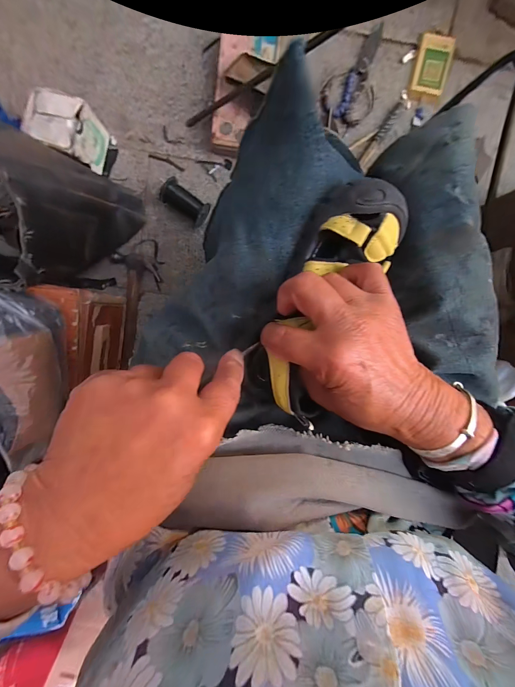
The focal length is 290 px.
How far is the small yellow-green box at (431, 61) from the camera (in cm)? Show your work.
Endpoints: (437, 32), (421, 98)
True span ≈ 14.4 cm
Span in pixels = √((437 - 421)² + (98 - 32)²) = 68 px
Depth = focal length · true span / span in pixels = 290 · 14.4 / 68 = 61.4 cm
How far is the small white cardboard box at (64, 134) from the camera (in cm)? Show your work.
Endpoints: (27, 101), (117, 152)
True span ≈ 20.3 cm
Span in pixels = √((117 - 27)² + (152 - 101)²) = 103 px
Depth = focal length · true span / span in pixels = 290 · 20.3 / 103 = 57.2 cm
